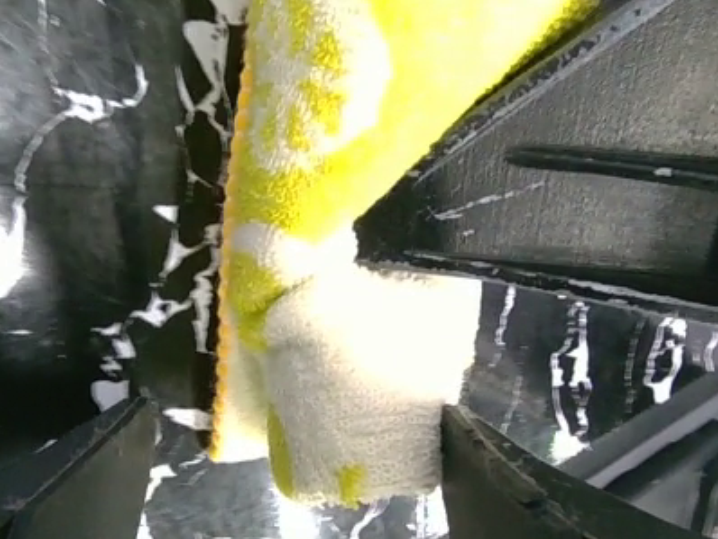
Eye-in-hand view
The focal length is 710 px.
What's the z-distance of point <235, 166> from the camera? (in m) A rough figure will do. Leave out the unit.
0.13
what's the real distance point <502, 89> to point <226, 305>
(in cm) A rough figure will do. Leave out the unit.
6
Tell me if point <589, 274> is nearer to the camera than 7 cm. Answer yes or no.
No.
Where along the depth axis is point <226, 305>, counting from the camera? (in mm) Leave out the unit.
139
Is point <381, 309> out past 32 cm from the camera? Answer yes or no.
No.
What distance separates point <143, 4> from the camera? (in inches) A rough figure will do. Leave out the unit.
5
